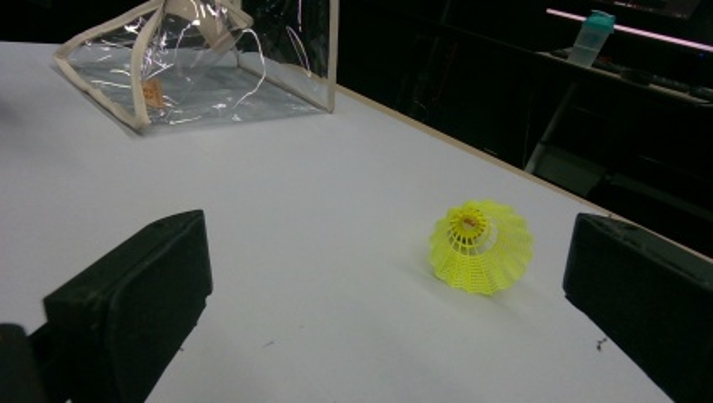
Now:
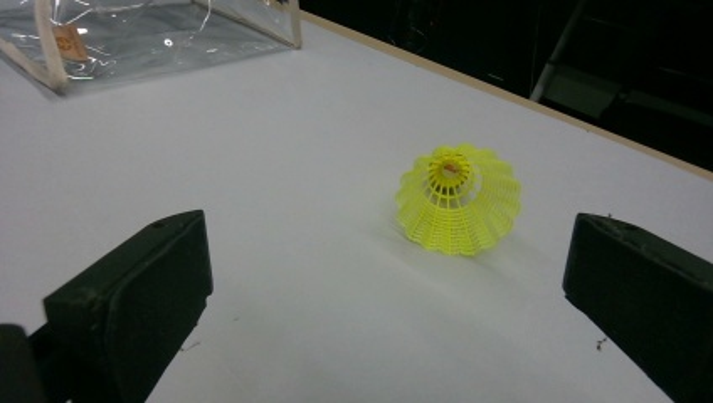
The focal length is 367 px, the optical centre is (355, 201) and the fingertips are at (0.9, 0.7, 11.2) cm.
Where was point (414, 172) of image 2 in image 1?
[444, 220]
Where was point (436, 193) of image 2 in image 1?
[457, 242]
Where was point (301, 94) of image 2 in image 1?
[337, 152]
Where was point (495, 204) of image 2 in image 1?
[509, 252]
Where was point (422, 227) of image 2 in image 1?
[448, 268]
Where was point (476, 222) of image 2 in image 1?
[493, 267]
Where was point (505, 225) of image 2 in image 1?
[518, 270]
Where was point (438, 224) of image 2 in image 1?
[459, 267]
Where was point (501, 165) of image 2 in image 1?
[516, 220]
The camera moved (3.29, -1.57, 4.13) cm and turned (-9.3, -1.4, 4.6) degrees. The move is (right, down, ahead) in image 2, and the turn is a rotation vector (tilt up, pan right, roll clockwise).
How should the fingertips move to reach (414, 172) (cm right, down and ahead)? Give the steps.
Same point in image 1: (444, 220)
Lens distortion: small
Corrected for the turn = (444, 220) rotated by (9.3, 1.4, -4.6) degrees = (453, 153)
Disparity in x = 453 - 414 = 39 px
Pixels from centre = 453 - 355 = 98 px
Depth = (focal length * move right - pixels from centre * move ahead) / disparity = (367 * 3.29 - 98 * 4.13) / 39 = (1207.43 - 404.74) / 39 = 802.69 / 39 = 20.6 cm
Right of the camera = (x - centre x) * depth / focal length = (414 - 355) * 20.6 / 367 = 3.3 cm
Down from the camera = (y - centre y) * depth / focal length = (172 - 201) * 20.6 / 367 = -1.6 cm
From the fingertips = (right, down, depth) - fingertips = (3.3, -1.6, 20.6) - (0.9, 0.7, 11.2) = (2.4, -2.3, 9.4) cm
Between the fingers? no
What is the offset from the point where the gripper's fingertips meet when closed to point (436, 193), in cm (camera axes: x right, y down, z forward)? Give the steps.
Same point in image 1: (457, 242)
Lens distortion: small
Corrected for the turn = (457, 242) rotated by (9.3, 1.4, -4.6) degrees = (467, 174)
Disparity in x = 467 - 436 = 31 px
Pixels from centre = 467 - 355 = 112 px
Depth = (focal length * move right - pixels from centre * move ahead) / disparity = (367 * 3.29 - 112 * 4.13) / 31 = (1207.43 - 462.56) / 31 = 744.87 / 31 = 24.0 cm
Right of the camera = (x - centre x) * depth / focal length = (436 - 355) * 24.0 / 367 = 5.3 cm
Down from the camera = (y - centre y) * depth / focal length = (193 - 201) * 24.0 / 367 = -0.5 cm
From the fingertips = (right, down, depth) - fingertips = (5.3, -0.5, 24.0) - (0.9, 0.7, 11.2) = (4.4, -1.2, 12.8) cm
Between the fingers? no
